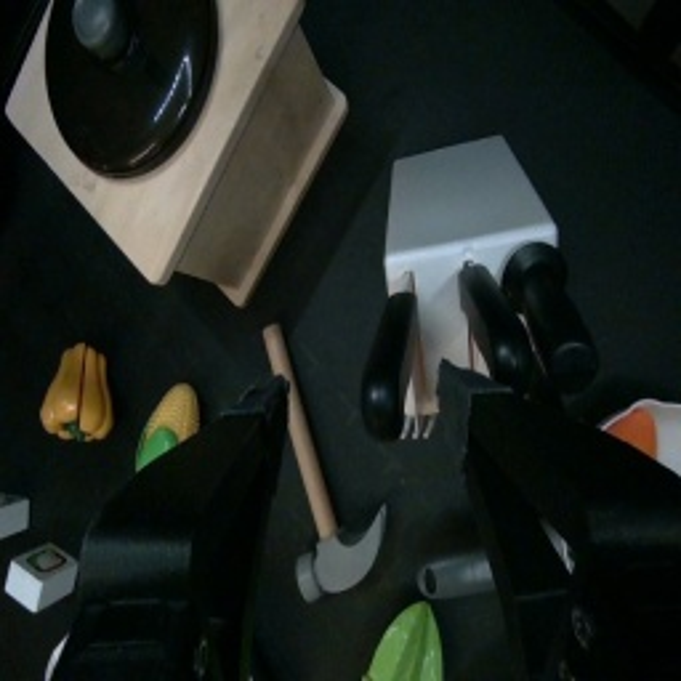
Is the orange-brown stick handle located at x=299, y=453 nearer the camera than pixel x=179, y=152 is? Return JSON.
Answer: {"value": false}
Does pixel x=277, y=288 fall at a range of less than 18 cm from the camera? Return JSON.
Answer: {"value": false}
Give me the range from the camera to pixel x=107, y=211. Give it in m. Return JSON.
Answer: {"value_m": 0.253}
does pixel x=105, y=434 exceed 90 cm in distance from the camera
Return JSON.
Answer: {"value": false}
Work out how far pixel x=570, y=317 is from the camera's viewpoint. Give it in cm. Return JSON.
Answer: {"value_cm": 13.2}
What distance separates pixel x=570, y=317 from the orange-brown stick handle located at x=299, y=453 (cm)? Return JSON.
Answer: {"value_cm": 22.4}
